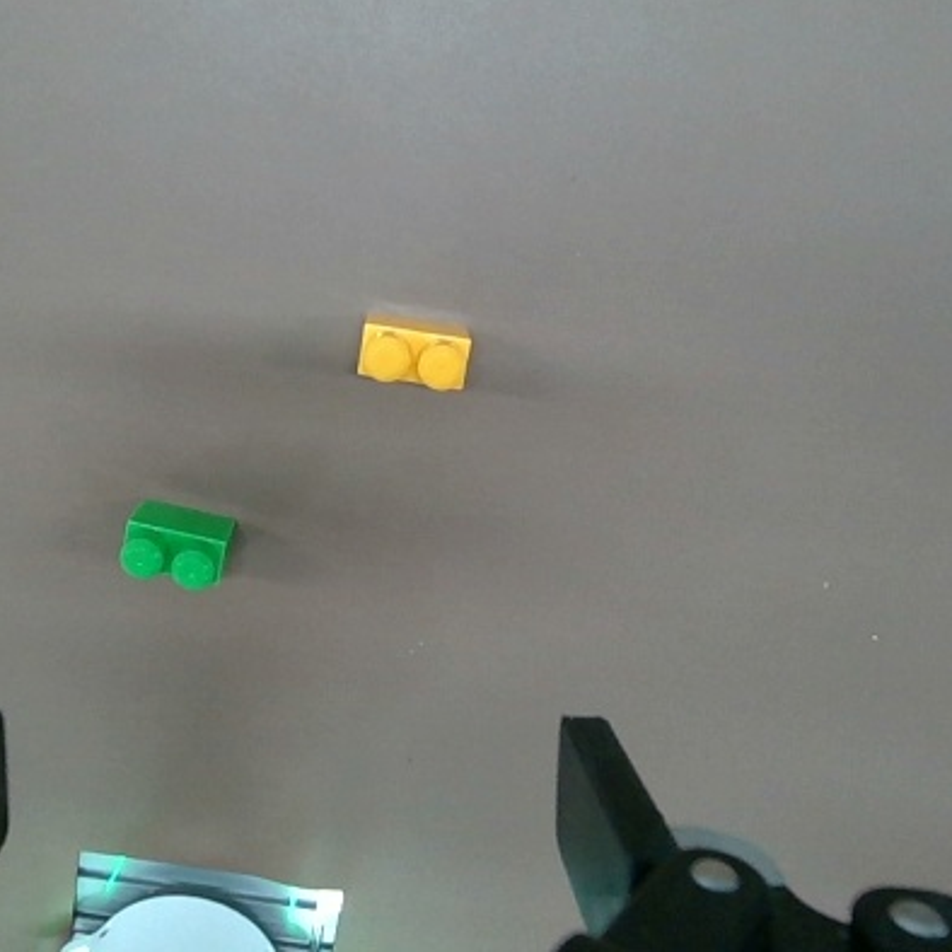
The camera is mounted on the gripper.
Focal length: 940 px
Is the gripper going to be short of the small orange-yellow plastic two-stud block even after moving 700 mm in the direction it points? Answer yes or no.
no
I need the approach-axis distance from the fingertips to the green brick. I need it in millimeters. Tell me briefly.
About 416 mm.
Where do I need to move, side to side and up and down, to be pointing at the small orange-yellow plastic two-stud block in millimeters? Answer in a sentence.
The offset is 41 mm right and 48 mm up.
